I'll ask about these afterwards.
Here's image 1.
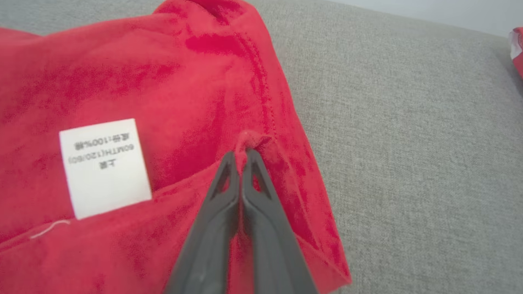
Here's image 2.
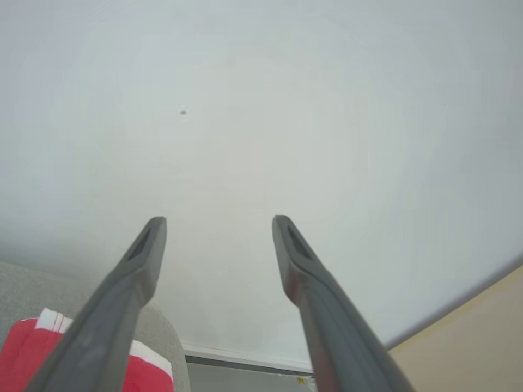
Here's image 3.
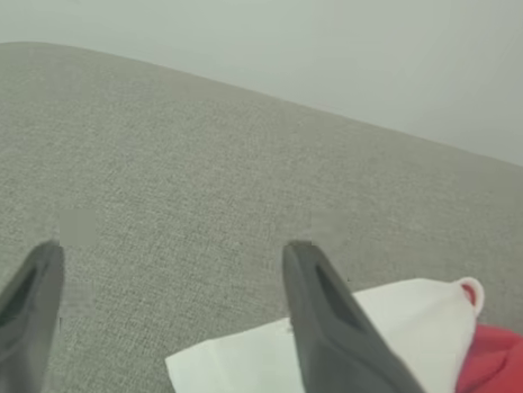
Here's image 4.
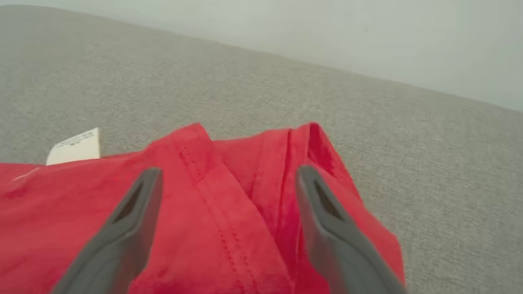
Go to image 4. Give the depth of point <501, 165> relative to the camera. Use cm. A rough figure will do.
20 cm.
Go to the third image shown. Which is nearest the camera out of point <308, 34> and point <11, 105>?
Point <11, 105>.
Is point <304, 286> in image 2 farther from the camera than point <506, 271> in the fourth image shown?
No.
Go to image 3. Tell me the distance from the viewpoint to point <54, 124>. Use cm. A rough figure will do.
34 cm.
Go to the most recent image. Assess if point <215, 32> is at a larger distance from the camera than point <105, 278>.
Yes.
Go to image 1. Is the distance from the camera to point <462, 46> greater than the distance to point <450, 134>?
Yes.
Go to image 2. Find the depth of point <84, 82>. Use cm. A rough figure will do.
27 cm.
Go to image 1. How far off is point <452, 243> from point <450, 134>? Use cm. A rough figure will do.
7 cm.
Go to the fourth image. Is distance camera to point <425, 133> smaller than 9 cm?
No.
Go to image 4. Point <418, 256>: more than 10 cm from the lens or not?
Yes.
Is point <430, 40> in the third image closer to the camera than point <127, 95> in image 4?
No.
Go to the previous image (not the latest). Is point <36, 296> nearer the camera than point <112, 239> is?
Yes.
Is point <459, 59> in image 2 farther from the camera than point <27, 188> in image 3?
Yes.
